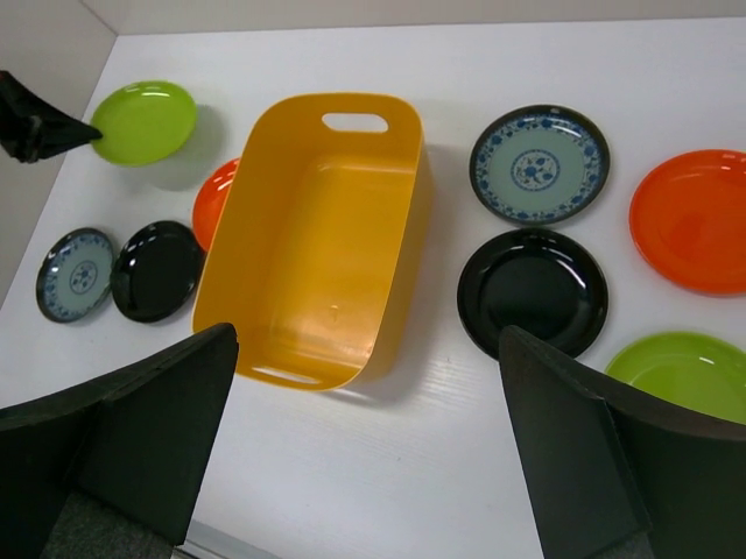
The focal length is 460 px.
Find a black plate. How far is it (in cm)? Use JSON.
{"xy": [532, 280], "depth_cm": 49.0}
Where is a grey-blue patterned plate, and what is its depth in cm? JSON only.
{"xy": [540, 162], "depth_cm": 52.8}
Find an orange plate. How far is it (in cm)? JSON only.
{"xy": [688, 210], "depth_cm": 46.3}
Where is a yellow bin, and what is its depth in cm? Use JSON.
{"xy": [315, 256], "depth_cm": 57.8}
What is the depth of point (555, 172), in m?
0.519
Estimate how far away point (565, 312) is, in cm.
47.1
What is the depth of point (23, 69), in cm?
71.5
